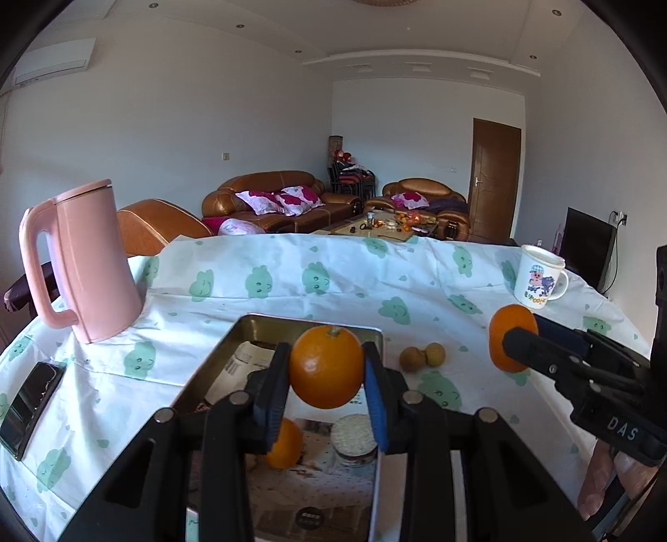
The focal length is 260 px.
1. Pretend the robot grabs the white mug and brings it to the pink jug. Does the gripper carry it left or right in the frame?
left
2. The small orange at (327,354) is the goal; which way does the white mug move relative to the camera: farther or closer?
closer
3. Compared with 6 cm, is the small orange at (327,354) narrower?
yep
4. Thinking about the small orange at (327,354), would the pink jug need to go farther away from the camera or closer to the camera to end up in the same spot?
closer
5. Which side is the small orange at (327,354) on compared to the pink jug in the image, right or left?
right
